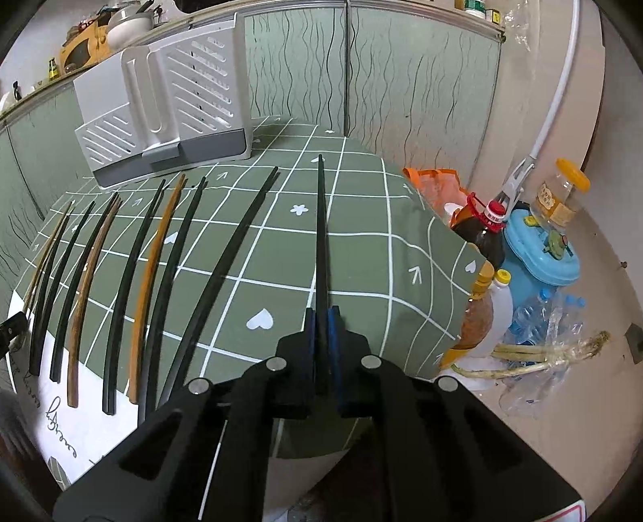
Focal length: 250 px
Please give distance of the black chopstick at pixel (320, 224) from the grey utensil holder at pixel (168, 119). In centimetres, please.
About 22.1 cm
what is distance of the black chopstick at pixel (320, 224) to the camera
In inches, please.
About 7.3 in
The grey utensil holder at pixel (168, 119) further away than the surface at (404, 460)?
Yes
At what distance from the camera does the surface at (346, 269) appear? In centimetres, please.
About 15.9 cm
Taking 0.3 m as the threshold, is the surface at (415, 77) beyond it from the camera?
Yes
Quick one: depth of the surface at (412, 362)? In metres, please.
About 0.172 m
